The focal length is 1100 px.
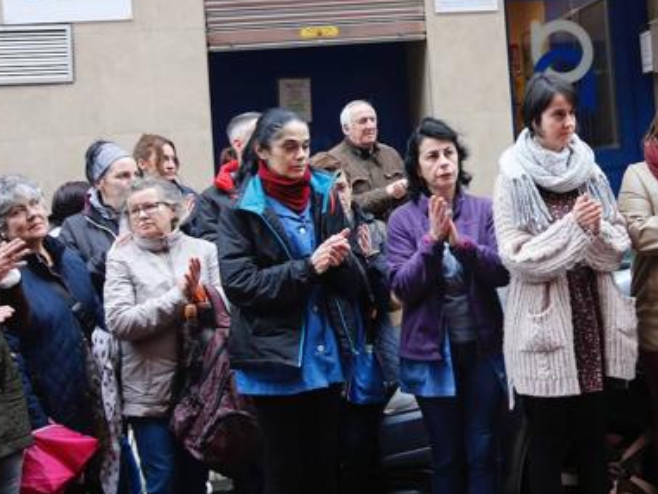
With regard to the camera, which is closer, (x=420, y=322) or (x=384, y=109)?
(x=420, y=322)

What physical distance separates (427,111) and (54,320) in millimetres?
5563

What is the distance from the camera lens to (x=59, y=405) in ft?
15.0

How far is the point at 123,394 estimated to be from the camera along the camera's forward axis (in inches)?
188

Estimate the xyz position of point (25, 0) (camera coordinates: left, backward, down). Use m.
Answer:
(2.41, -8.70, -1.95)

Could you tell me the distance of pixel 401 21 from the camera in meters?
9.39

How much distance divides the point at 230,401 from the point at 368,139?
250 cm

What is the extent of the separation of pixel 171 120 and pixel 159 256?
4.26 m

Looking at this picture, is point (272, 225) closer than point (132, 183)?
Yes

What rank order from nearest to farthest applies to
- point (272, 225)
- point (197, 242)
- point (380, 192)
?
1. point (272, 225)
2. point (197, 242)
3. point (380, 192)

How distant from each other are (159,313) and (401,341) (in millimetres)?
1024

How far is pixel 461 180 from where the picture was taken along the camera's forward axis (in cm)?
478

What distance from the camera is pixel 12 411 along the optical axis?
412cm

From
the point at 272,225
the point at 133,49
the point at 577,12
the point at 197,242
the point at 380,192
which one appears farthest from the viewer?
the point at 577,12

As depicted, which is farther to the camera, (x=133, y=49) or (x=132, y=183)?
(x=133, y=49)

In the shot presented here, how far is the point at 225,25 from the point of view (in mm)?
9154

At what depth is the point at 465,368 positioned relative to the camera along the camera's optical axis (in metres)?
4.60

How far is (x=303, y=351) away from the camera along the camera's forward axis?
4.07 metres

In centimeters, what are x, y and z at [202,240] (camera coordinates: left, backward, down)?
(57, -501, -3)

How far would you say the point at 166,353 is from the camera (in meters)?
4.77

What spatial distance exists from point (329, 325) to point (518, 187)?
916 mm

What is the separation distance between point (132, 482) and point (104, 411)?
1214 mm

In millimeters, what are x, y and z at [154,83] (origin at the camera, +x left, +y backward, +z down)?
(1414, -8892, -1323)
